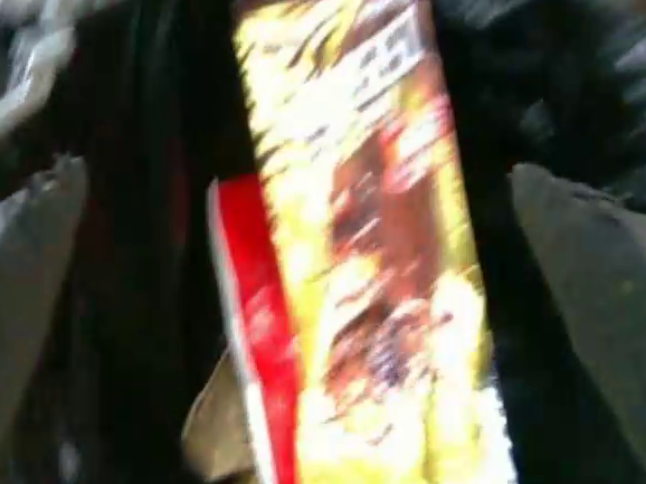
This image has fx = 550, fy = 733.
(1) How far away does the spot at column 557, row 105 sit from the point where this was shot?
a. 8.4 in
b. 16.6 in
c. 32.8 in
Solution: a
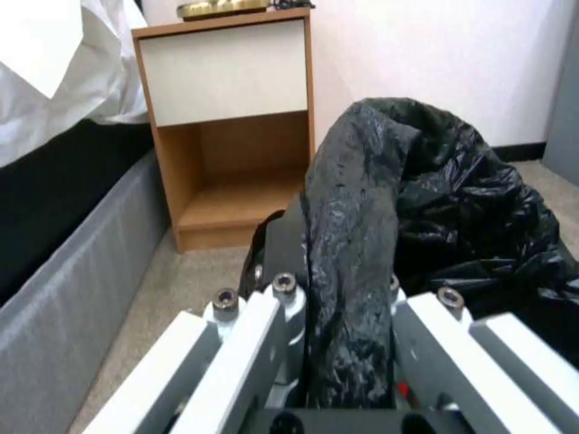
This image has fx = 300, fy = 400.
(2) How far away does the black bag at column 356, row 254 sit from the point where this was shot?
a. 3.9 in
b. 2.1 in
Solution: a
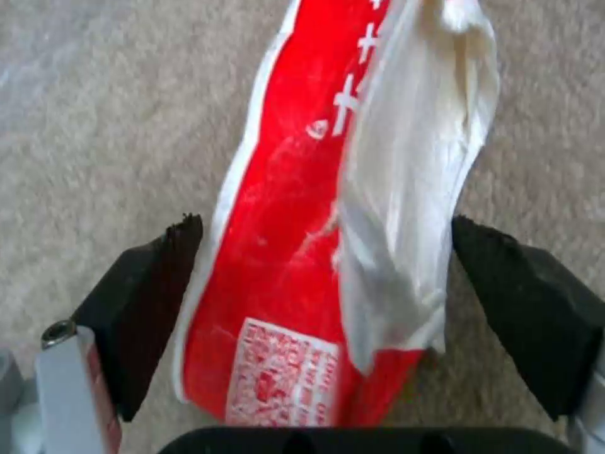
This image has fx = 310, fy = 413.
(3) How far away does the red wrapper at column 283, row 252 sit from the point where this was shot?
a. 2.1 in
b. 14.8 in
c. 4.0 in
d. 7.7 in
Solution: c
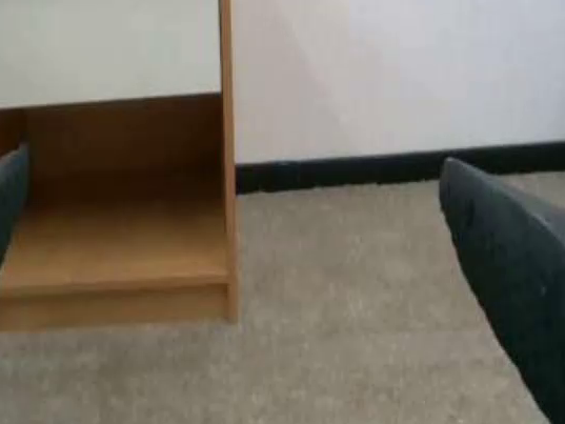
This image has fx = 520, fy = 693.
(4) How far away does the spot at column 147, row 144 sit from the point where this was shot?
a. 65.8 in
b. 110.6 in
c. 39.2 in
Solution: c
